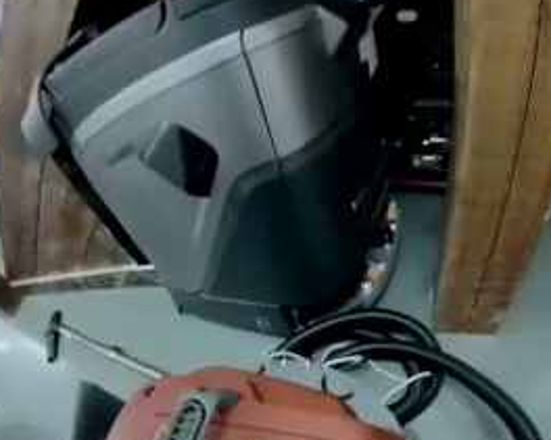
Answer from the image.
checking depth order, point (389,303) or the black ribbed hose at (510,409) nearer the camera?
black ribbed hose at (510,409)
Please tell me the depth of point (157,309) as seen from the camera. Give it in millimeters.
982
Please tell me the depth of point (218,413) as seen from the camera. Give it in millimeters.
224
Guess how far point (249,418) is from the lens. Give it in millimeters.
220
Given point (163,78) and point (155,436), return the one closer to the camera.
point (155,436)
I'd like the distance from the camera to point (59,113). Give it in millimeters.
538
